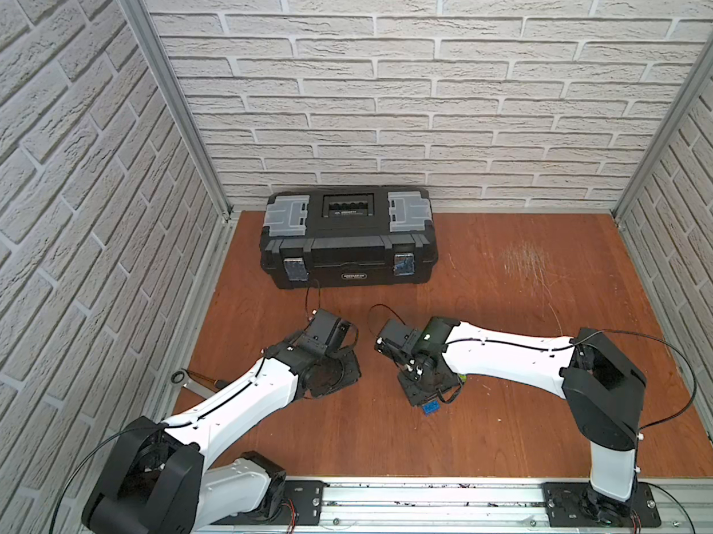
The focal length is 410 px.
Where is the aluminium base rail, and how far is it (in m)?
(349, 505), 0.768 m
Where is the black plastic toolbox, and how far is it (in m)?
(331, 238), 0.934 m
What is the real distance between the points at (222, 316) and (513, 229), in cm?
80.9
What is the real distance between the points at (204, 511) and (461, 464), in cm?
47.7
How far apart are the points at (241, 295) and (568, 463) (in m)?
0.82
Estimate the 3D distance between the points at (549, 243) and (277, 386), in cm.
86.2
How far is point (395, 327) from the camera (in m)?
0.70
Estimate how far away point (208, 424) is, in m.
0.47
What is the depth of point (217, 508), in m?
0.54
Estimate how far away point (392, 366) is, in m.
0.71
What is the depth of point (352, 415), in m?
0.86
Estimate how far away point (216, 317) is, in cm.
100.9
